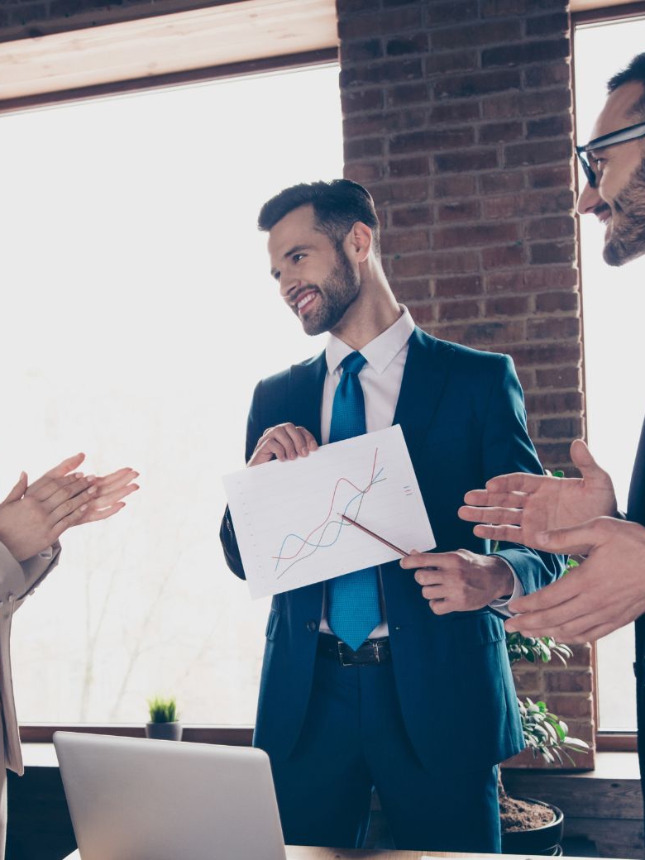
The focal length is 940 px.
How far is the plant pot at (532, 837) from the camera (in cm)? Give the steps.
Opposite edges: (502, 829), (563, 828)
True span ≈ 16.0 cm
Span in the image = √((563 - 502)² + (829 - 828)²) = 61 px
Distance from the camera = focal length × true span / span in the image = 940 × 16.0 / 61 = 246.6 cm
